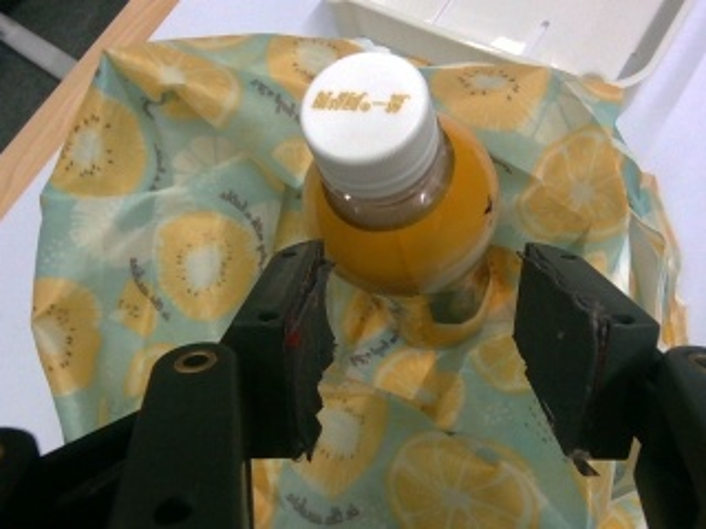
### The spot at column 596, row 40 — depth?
About 27.6 centimetres from the camera.

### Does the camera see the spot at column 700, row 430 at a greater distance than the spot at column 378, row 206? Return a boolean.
false

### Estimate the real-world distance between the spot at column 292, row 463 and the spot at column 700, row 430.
It's about 15.5 centimetres.

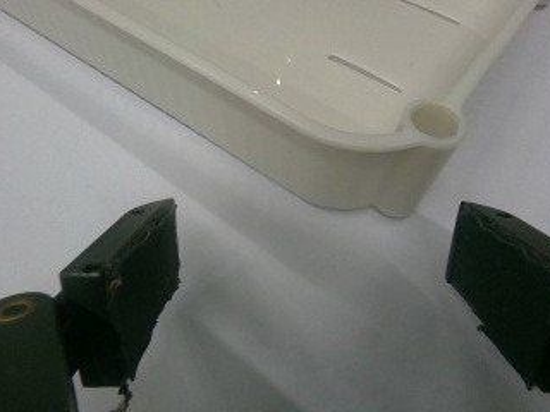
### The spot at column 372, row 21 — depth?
About 19.6 centimetres from the camera.

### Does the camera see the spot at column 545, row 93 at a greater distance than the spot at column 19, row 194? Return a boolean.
true

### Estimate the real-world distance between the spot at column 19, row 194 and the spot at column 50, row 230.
It's about 2.1 centimetres.

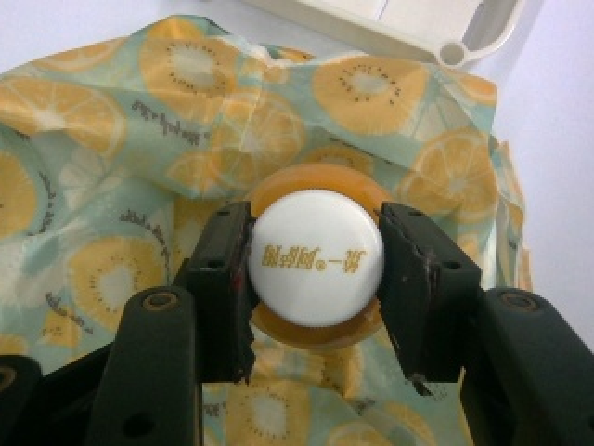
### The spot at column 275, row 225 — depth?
About 9.4 centimetres from the camera.

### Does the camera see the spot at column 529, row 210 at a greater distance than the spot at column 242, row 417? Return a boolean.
true

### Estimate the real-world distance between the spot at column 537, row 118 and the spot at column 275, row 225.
It's about 22.7 centimetres.

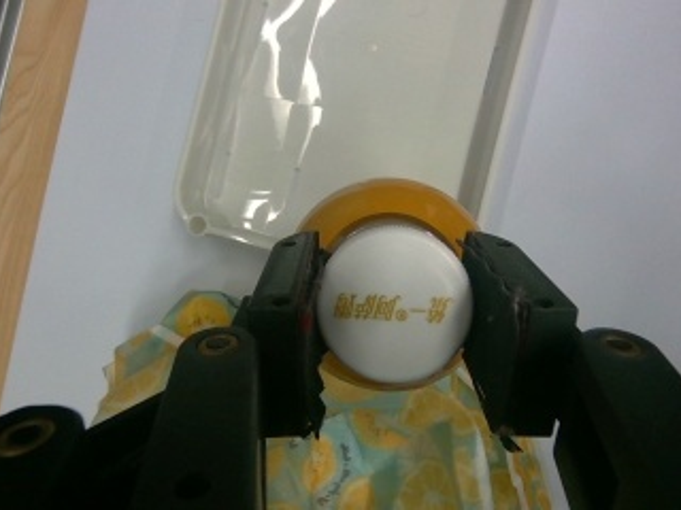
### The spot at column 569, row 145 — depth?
About 31.6 centimetres from the camera.

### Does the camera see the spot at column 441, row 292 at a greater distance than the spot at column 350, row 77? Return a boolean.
false

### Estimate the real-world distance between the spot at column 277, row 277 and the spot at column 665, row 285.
It's about 32.1 centimetres.

